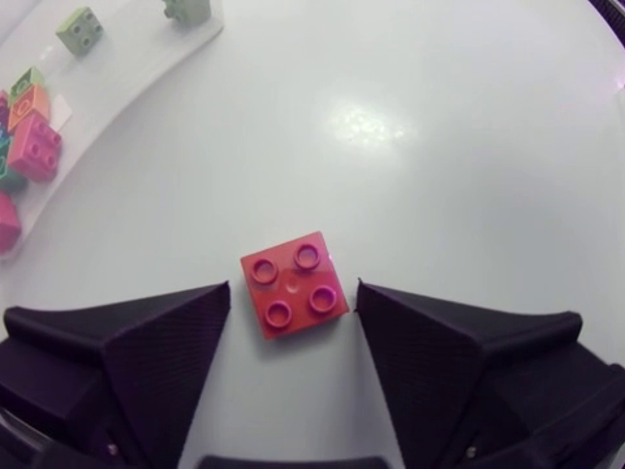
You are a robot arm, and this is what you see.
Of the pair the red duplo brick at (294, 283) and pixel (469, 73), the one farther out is pixel (469, 73).
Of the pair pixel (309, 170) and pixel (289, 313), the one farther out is pixel (309, 170).
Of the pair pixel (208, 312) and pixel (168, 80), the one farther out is pixel (168, 80).
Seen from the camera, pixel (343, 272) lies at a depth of 123 mm.
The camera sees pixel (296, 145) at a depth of 136 mm.
